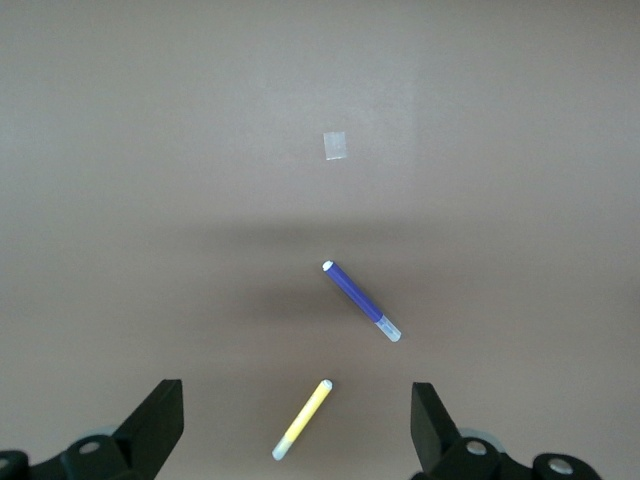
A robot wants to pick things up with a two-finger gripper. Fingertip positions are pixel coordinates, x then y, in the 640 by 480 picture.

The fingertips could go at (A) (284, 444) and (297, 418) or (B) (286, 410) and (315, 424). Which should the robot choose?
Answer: B

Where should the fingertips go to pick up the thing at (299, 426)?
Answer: [[290, 410], [312, 423]]

